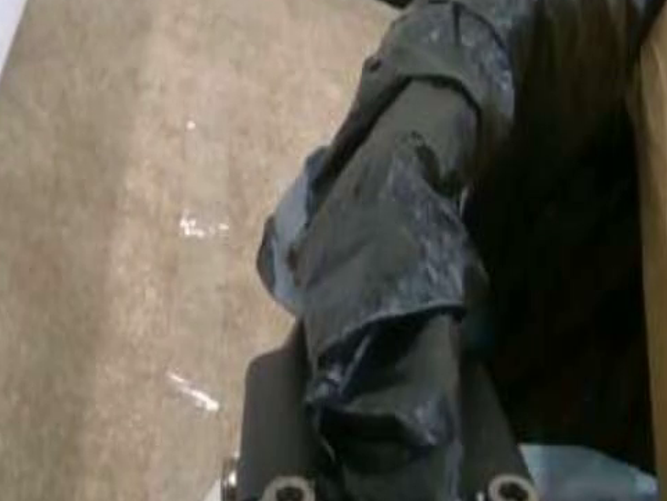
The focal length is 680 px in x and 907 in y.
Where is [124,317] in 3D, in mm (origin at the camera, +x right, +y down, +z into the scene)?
(-181, 43, 575)

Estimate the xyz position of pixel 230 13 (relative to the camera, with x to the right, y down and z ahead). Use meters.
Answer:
(-0.135, -0.230, 0.904)

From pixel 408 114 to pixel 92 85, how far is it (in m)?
0.664

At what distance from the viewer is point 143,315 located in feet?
1.919

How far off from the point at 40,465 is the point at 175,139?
1.082ft

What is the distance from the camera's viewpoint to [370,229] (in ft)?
0.355

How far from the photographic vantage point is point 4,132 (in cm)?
63.1

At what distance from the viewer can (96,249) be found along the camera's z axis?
0.603 meters

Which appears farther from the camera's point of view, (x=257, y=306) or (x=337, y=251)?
(x=257, y=306)

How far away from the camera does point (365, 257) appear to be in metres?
0.106

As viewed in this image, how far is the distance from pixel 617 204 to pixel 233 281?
510 mm

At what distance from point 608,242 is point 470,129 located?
7.1cm

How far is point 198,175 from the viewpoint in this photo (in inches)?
27.98

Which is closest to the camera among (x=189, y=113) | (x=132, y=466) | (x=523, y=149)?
(x=523, y=149)

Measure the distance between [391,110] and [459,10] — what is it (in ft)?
0.082

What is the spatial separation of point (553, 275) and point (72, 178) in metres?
0.553

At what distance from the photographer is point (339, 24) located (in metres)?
1.008

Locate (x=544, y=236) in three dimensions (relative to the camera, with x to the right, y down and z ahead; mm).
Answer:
(52, -2, 173)

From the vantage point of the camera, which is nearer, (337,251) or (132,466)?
(337,251)

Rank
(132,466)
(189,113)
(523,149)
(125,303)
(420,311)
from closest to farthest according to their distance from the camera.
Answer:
(420,311), (523,149), (132,466), (125,303), (189,113)

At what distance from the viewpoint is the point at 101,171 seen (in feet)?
2.155

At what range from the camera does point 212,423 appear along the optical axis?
0.554 metres

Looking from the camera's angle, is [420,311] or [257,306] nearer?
[420,311]
